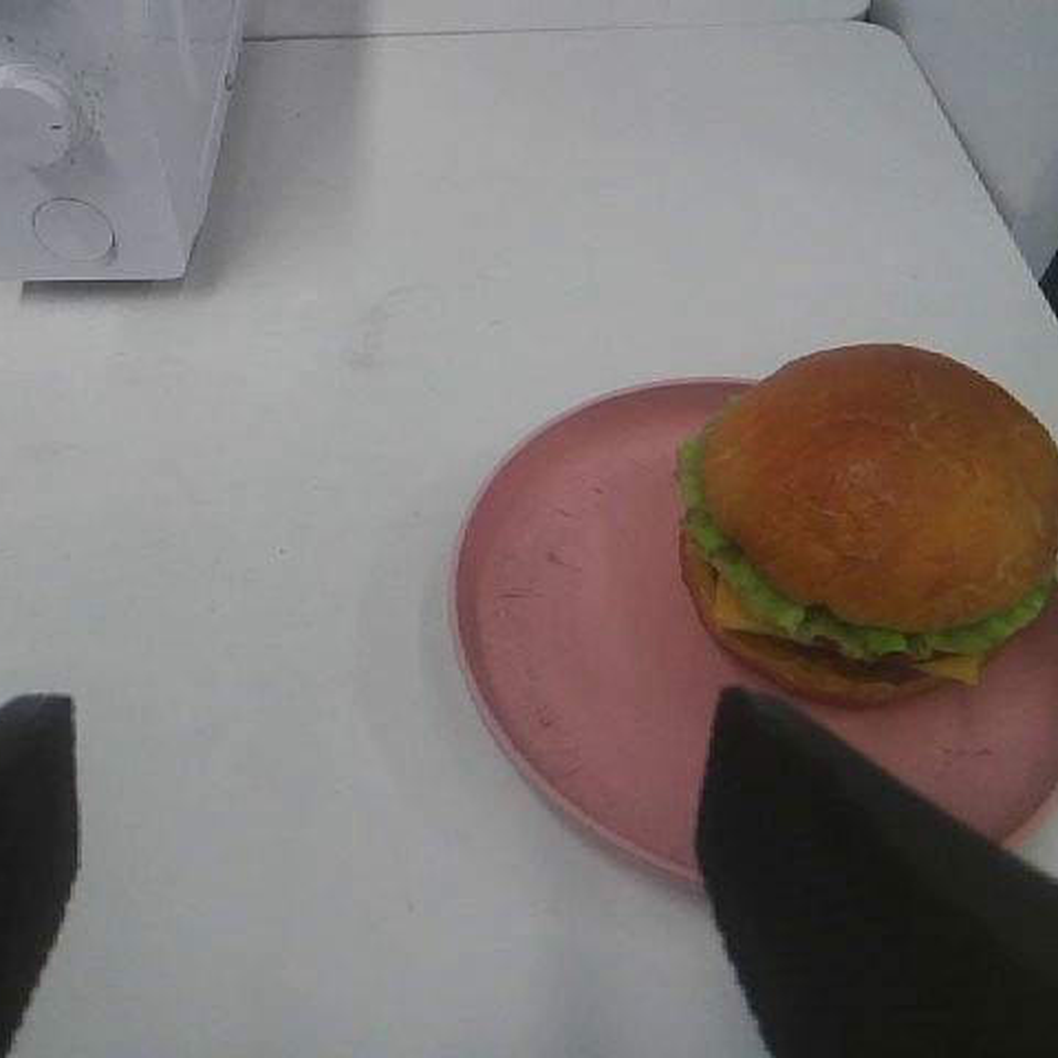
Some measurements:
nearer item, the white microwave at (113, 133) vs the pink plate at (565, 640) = The pink plate.
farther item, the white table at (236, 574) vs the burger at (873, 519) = The white table.
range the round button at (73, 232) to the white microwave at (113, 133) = 5.8cm.
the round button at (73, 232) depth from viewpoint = 49.7cm.
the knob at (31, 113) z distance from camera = 43.4cm.
